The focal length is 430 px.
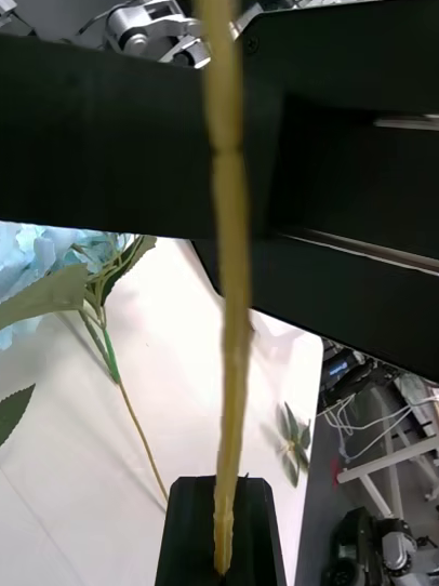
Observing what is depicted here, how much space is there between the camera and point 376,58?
0.236ft

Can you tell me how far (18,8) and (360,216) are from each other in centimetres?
292.0

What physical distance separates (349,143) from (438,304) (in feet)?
0.111

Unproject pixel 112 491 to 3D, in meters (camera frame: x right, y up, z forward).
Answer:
(-0.081, -0.152, 0.328)

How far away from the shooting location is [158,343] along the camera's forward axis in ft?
1.569

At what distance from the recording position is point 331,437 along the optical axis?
2.898 m

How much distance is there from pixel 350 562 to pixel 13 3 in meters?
3.164

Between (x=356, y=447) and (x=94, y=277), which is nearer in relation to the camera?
(x=94, y=277)

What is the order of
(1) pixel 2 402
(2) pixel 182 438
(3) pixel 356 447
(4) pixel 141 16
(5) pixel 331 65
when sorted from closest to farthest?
(5) pixel 331 65, (1) pixel 2 402, (2) pixel 182 438, (4) pixel 141 16, (3) pixel 356 447

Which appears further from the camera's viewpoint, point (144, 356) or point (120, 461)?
point (144, 356)

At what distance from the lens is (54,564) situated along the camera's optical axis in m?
0.265

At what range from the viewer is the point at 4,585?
23.8 cm

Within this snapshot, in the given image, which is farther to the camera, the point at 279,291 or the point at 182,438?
the point at 182,438

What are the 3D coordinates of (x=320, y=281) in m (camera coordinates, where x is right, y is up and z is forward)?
(0.020, 0.002, 0.084)

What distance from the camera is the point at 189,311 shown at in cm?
57.8

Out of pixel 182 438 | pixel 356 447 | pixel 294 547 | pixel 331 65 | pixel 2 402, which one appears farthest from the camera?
pixel 356 447

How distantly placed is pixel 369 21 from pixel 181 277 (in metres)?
0.542

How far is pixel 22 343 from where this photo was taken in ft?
1.070

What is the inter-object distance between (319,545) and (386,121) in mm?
2380

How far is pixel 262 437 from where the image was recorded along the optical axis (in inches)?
22.46

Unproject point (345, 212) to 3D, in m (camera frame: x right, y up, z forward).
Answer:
(0.024, 0.016, 0.081)

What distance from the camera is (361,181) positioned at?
79mm
